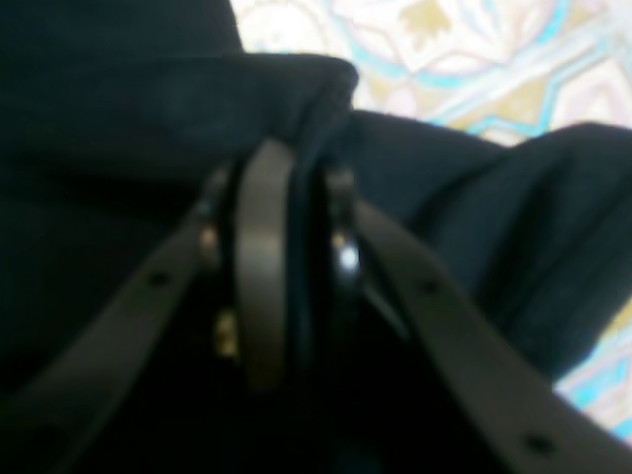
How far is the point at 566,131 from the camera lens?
163 millimetres

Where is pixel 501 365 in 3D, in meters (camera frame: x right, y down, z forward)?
(0.022, 0.016, 0.070)

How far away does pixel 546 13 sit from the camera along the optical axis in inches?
7.12

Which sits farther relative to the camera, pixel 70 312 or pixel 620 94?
pixel 620 94

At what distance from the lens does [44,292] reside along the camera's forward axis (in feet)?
0.463

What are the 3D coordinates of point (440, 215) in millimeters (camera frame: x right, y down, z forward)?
(32, -6, 151)

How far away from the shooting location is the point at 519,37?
17.9 cm

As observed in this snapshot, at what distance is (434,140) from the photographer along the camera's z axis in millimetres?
154

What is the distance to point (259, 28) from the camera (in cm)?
17.2

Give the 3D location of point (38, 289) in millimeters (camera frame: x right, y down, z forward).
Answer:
(-71, 13, 141)

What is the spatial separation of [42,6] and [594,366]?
189 millimetres

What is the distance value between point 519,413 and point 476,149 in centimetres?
10.6

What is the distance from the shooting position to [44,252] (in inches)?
5.61

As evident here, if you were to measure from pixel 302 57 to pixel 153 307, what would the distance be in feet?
0.320

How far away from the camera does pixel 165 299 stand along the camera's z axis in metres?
0.079

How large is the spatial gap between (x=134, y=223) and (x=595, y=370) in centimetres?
14.1

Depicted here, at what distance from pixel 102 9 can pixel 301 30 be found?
2.29 inches

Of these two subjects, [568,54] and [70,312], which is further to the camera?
[568,54]

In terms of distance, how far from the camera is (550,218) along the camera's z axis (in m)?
0.153

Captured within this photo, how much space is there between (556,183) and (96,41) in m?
0.129
